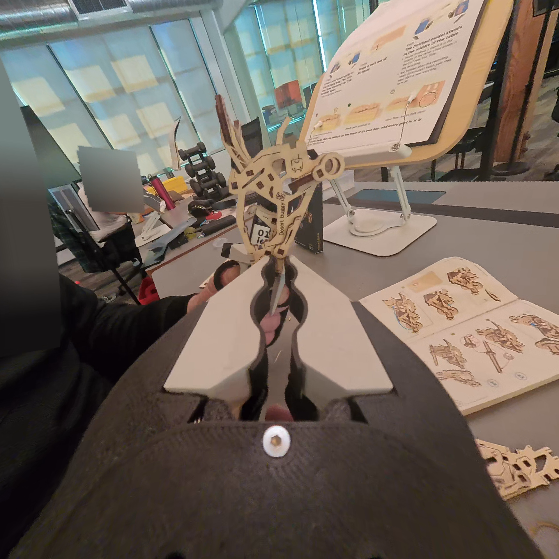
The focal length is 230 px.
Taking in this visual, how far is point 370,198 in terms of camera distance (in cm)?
68.7

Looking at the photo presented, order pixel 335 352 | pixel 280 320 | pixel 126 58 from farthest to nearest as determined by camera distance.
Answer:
pixel 126 58
pixel 280 320
pixel 335 352

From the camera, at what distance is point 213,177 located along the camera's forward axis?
132.6 cm

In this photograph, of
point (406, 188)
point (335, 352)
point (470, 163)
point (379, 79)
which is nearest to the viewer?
point (335, 352)

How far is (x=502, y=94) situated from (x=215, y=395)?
2211mm

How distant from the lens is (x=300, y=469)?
45 mm

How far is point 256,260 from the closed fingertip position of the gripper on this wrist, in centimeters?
1.6

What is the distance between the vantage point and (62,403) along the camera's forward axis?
0.241 m

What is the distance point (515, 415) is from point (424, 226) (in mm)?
366

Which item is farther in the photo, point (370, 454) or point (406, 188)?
point (406, 188)

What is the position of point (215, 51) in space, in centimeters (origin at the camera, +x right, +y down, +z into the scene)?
(-118.4, -422.6, 434.5)

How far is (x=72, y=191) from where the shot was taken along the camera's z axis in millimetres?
1493

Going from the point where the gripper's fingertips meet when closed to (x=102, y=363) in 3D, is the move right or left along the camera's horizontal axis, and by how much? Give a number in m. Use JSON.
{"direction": "left", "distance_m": 0.266}

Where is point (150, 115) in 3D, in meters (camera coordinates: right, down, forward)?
(-2.350, -2.979, 4.258)

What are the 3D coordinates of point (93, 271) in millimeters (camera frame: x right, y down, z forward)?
(-1647, -73, 2071)

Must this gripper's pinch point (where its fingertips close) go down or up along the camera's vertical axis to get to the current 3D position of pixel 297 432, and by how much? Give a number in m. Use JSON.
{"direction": "down", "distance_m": 0.048}

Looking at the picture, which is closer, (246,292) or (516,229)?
(246,292)

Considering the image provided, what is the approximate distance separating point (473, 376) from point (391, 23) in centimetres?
58.9

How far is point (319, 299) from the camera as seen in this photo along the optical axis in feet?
0.316

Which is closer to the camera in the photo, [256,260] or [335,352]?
[335,352]

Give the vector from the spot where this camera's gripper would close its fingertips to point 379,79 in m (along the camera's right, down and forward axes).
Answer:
(0.176, -0.340, 0.263)

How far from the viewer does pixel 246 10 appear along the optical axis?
4.229 m

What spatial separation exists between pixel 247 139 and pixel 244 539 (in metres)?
2.018

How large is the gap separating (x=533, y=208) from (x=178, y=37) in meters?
5.968

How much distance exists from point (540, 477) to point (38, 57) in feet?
19.375

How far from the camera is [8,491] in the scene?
17.7 cm

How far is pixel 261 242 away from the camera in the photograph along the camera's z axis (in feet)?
0.505
